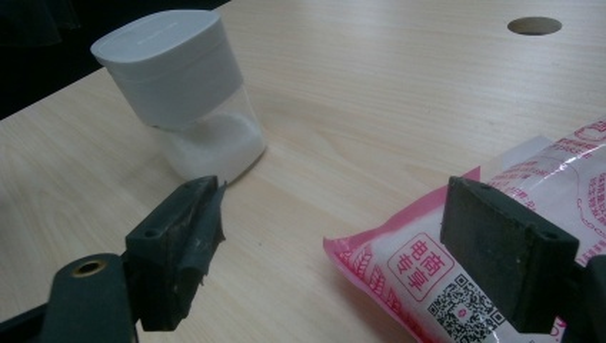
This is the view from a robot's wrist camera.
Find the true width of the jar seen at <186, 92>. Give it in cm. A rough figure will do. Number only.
8

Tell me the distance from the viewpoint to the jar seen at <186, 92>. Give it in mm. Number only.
195

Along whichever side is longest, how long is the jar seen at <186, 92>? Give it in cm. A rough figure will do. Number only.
14

